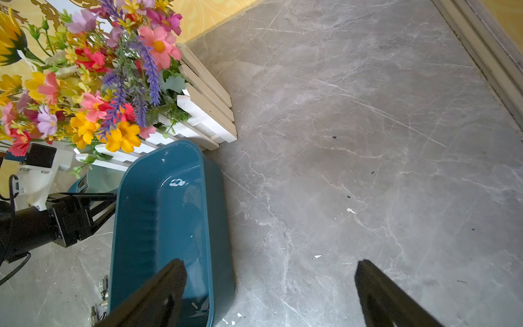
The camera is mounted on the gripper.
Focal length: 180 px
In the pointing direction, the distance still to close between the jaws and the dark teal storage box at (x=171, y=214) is 19.0 cm.
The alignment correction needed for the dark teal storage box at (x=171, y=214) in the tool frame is 17.2 cm left and 13.1 cm down.
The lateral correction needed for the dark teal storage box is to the left.
